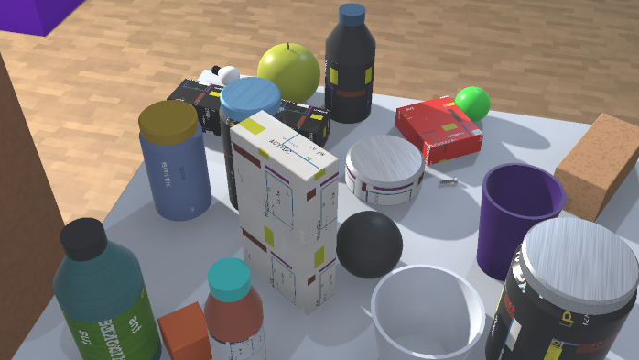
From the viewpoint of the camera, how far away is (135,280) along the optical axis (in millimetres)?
484

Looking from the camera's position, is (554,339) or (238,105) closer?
(554,339)

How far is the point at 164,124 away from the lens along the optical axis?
0.603 m

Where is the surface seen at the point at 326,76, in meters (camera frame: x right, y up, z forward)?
(0.008, 0.124, 0.774)

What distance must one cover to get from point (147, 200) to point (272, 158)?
0.834 ft

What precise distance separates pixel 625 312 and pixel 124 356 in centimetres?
37.3

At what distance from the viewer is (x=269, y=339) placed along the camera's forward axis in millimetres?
573

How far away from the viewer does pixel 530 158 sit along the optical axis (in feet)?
2.466

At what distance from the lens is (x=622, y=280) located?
1.469ft

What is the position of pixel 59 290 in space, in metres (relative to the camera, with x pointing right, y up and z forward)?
(-0.187, -0.080, 0.470)

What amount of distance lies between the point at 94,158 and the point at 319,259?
5.028ft

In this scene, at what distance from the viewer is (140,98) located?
2150 millimetres

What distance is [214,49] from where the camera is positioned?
93.59 inches

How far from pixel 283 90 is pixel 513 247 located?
0.339 meters

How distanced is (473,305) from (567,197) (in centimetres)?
23.0

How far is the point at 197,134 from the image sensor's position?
0.620m

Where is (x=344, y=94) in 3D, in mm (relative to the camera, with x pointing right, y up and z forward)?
(30, 101, 768)

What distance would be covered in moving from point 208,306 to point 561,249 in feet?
0.849

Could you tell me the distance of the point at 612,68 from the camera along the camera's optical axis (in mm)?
2300

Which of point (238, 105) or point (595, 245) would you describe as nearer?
point (595, 245)
